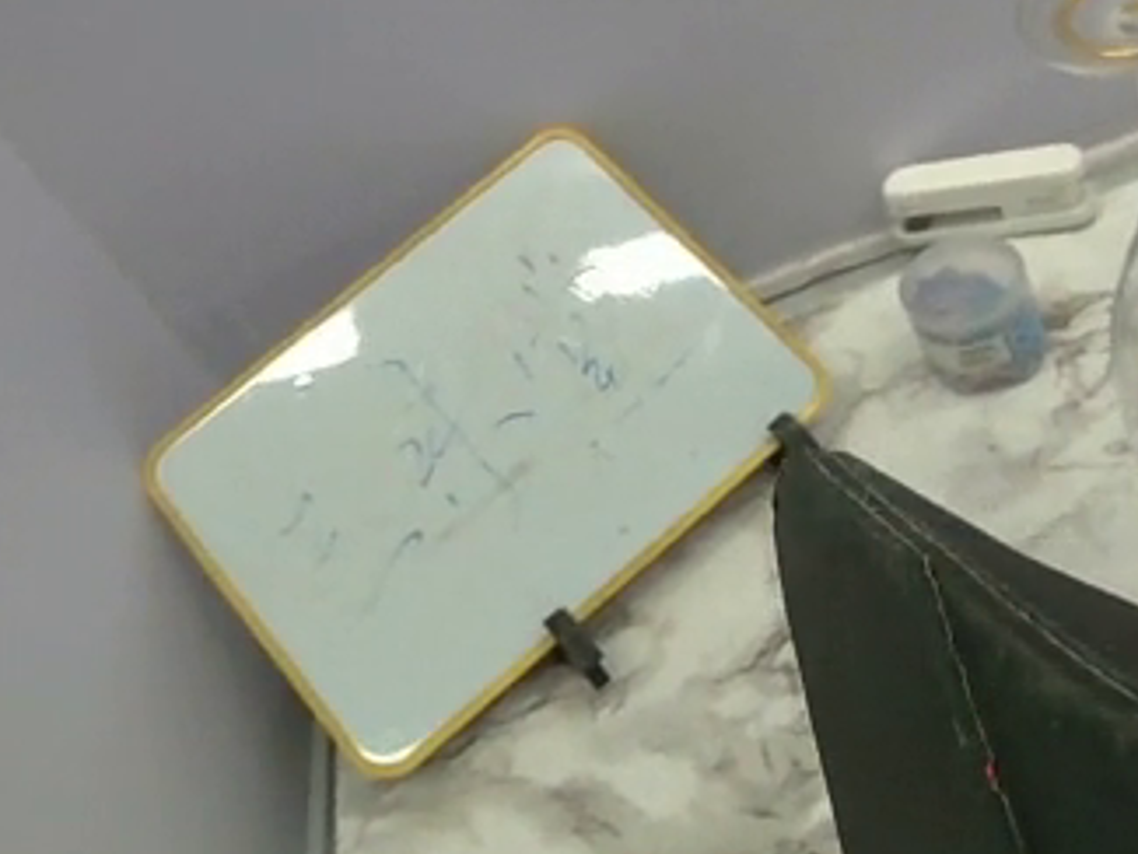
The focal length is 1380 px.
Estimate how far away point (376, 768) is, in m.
0.641
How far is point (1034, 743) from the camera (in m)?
0.087
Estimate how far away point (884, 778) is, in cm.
11.6
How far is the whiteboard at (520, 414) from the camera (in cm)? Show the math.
True span ≈ 29.8 cm
Opposite edges: (254, 636), (709, 257)
Span in pixels = sqrt((709 - 254)^2 + (636 - 257)^2) = 592 px
Distance = focal length * true span / span in pixels = 1380 * 29.8 / 592 = 69.5 cm
